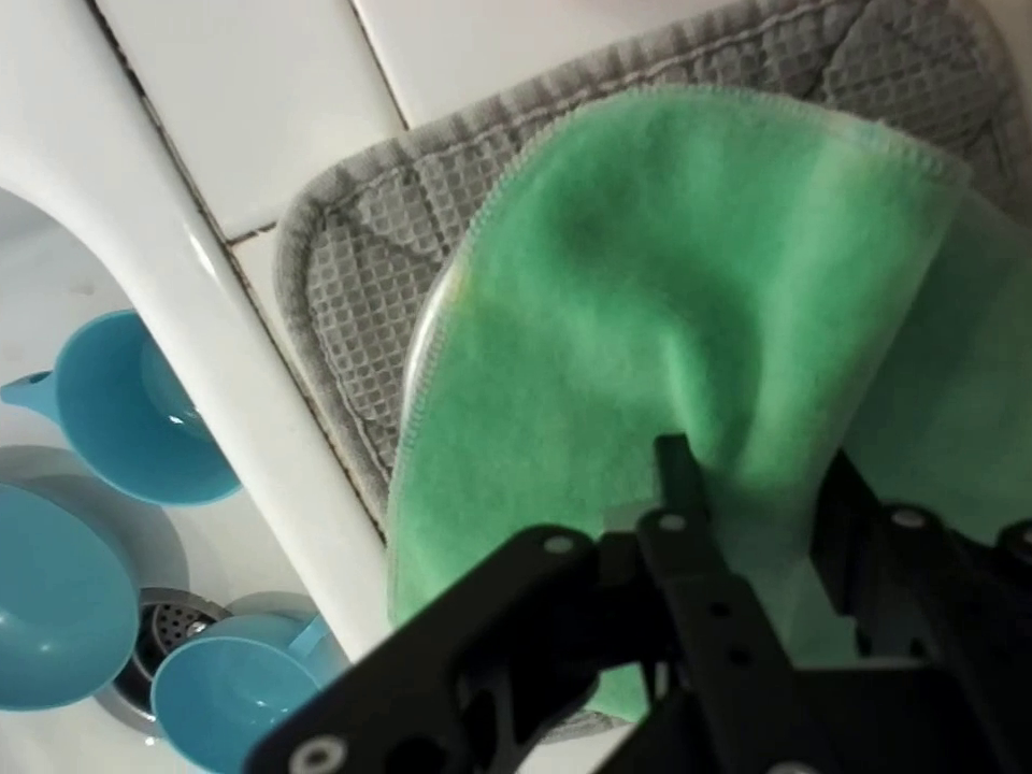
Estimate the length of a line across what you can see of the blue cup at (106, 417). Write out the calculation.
Real span ≈ 8.2 cm
Edges: (63, 347), (160, 504)
Span in pixels = √((160 − 63)² + (504 − 347)²) = 185 px
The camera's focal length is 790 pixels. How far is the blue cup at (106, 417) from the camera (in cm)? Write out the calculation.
Depth = focal length × real span ÷ span in pixels = 790 × 8.2 ÷ 185 = 35.0 cm
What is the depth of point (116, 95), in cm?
19.0
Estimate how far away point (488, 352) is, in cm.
17.1
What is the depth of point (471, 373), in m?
0.173
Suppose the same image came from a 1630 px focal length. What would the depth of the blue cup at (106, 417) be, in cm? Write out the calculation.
Depth = focal length × real span ÷ span in pixels = 1630 × 8.2 ÷ 185 = 72.2 cm
